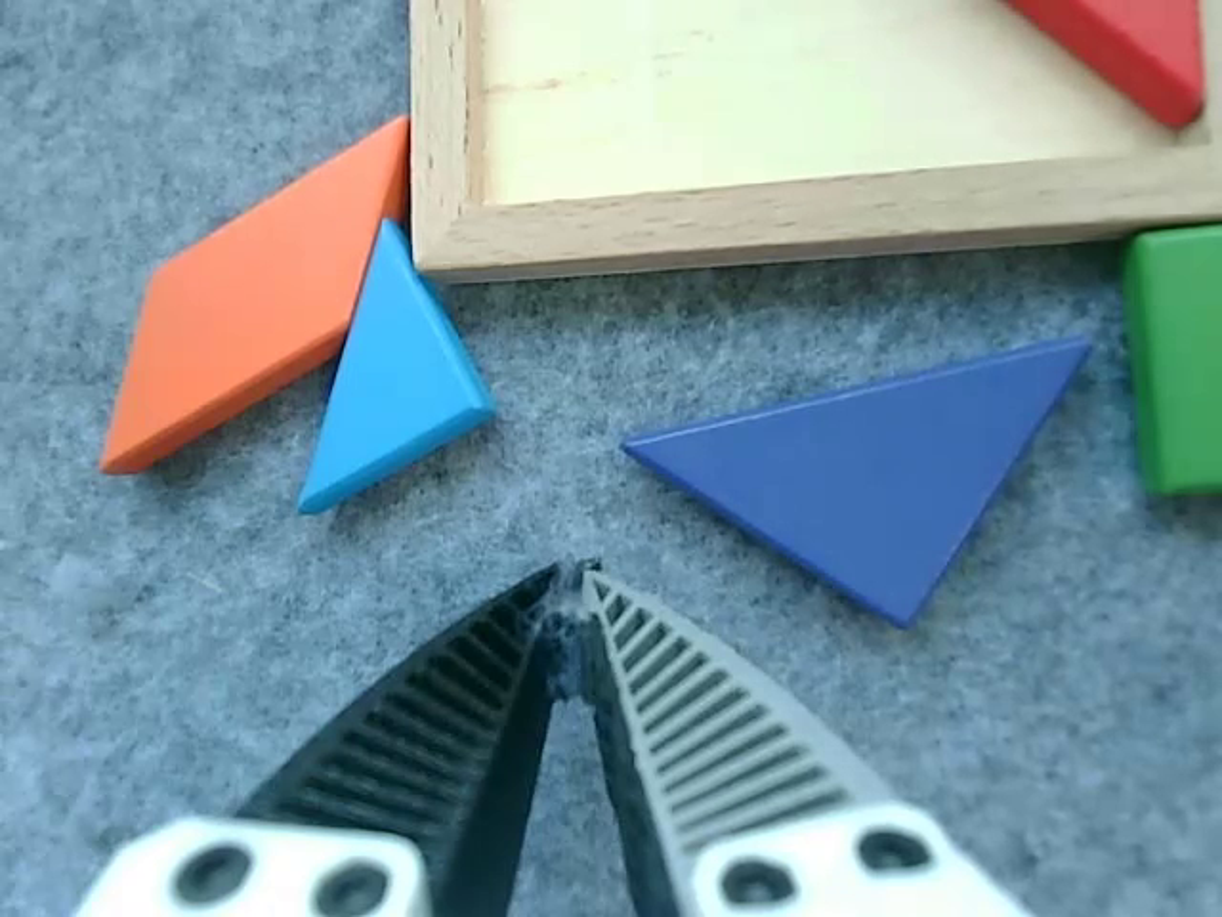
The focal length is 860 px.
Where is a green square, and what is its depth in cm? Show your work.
Location: (1175, 354)
Endpoints: (1172, 230), (1172, 493)
Span in pixels = 493 - 230 = 263 px
Actual span ≈ 3.5 cm
Depth = focal length × actual span / span in pixels = 860 × 3.5 / 263 = 11.4 cm
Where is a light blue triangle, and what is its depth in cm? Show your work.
Location: (392, 377)
Endpoints: (338, 364), (491, 410)
Span in pixels = √((491 - 338)² + (410 - 364)²) = 160 px
Actual span ≈ 2.6 cm
Depth = focal length × actual span / span in pixels = 860 × 2.6 / 160 = 14.0 cm
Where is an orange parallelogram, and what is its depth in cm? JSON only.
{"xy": [247, 297], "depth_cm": 13.7}
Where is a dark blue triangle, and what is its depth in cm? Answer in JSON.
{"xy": [869, 470], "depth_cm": 11.9}
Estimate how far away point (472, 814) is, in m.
0.083
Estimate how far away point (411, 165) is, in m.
0.133
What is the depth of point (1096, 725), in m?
0.121
